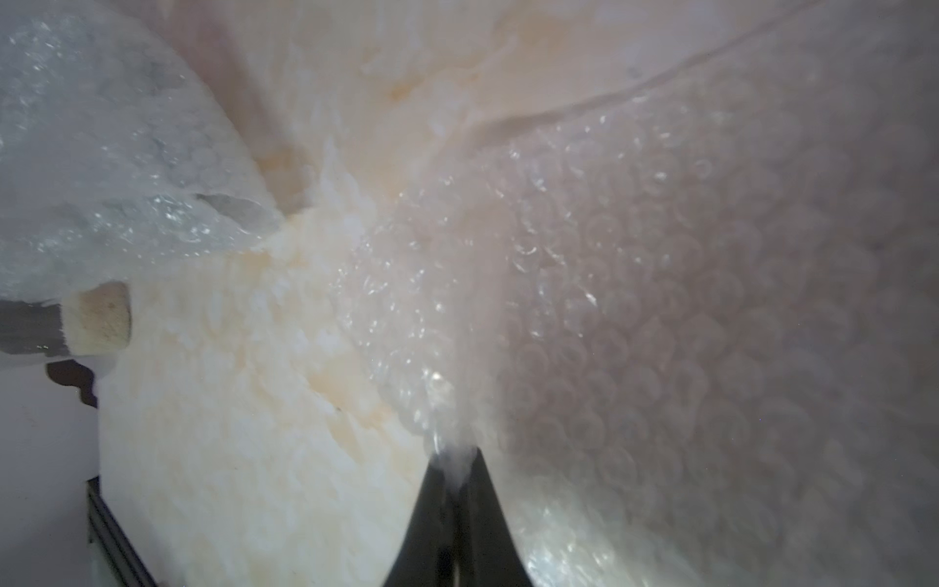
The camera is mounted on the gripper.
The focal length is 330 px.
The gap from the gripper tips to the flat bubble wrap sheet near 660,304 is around 70mm.
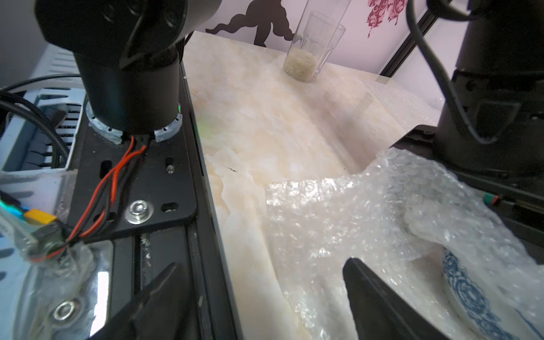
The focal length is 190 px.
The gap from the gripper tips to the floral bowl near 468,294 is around 168mm.
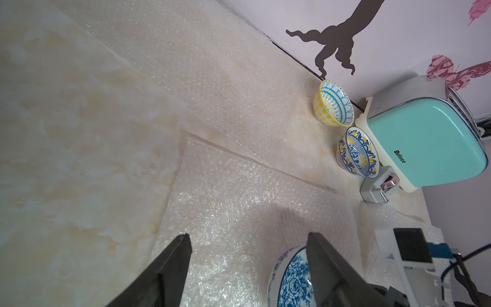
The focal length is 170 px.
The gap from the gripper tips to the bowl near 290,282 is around 160mm.
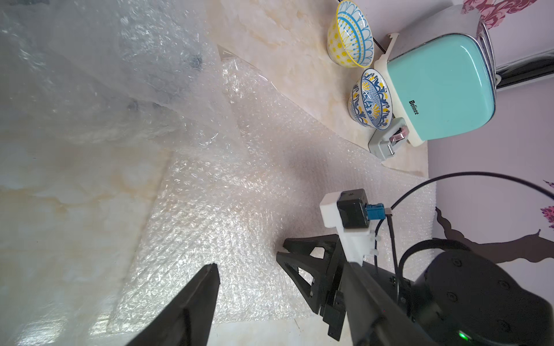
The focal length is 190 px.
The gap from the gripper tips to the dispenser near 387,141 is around 431mm.
